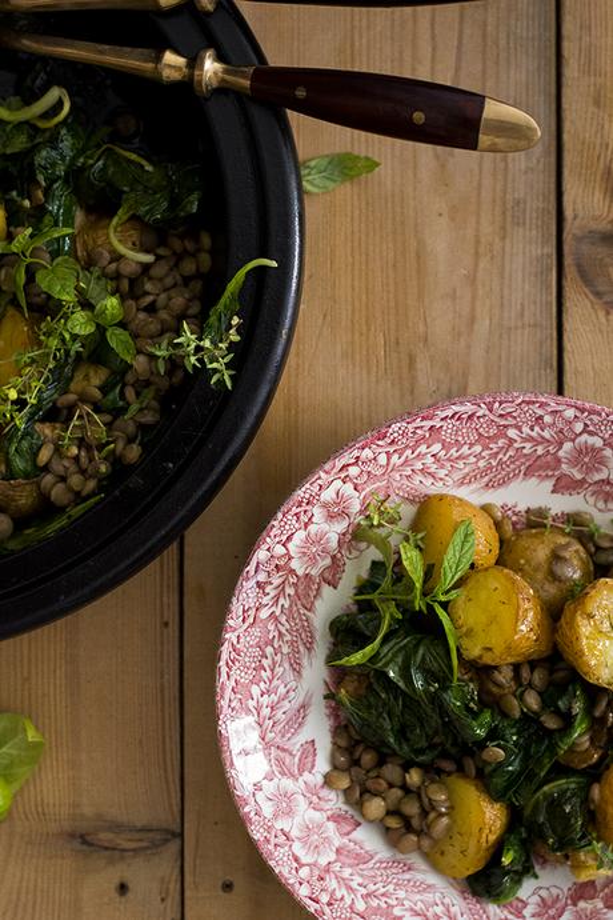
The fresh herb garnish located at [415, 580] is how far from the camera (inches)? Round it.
Roughly 26 in
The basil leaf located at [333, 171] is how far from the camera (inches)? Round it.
Roughly 29 in
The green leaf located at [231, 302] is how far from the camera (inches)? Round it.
Roughly 25 in
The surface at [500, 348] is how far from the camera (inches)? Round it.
Roughly 29 in
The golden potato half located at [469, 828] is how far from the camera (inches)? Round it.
Roughly 27 in
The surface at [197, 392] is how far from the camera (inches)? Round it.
Roughly 25 in
